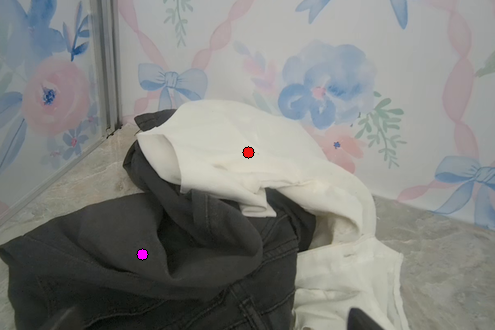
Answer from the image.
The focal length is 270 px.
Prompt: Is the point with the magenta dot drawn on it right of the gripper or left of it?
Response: Left.

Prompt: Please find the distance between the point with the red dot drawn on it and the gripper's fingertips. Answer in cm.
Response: About 23.9 centimetres.

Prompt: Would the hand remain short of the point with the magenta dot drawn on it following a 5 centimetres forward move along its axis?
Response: Yes.

